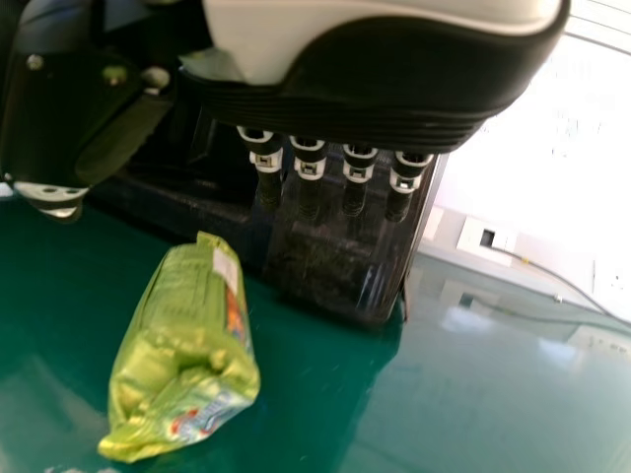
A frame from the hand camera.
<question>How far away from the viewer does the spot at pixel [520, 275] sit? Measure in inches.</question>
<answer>About 26.4 in.</answer>
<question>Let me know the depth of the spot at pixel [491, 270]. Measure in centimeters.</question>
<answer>That's 69.7 cm.</answer>
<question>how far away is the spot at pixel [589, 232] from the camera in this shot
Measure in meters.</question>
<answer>It's about 0.650 m away.</answer>
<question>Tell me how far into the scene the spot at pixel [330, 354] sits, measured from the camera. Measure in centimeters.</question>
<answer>I'd estimate 23.5 cm.</answer>
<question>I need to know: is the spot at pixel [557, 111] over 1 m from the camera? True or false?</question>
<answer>false</answer>
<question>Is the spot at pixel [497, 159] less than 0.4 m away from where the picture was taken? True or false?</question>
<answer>false</answer>
